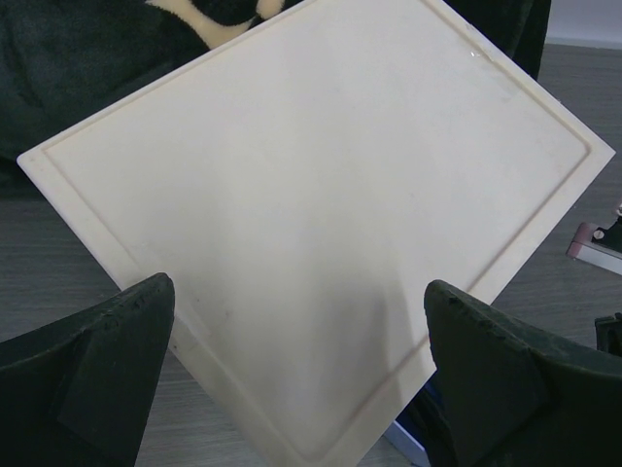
> What depth does the camera see the surface at [506, 218] at?
Its depth is about 194 millimeters.
> Is the surface at [49, 258] more remote from the camera than the surface at [522, 242]? Write 1 for yes and 0 for no.
1
> I want to know how far the surface at [54, 222] is from the camera.
The camera is 385 millimeters from the surface at [54, 222].
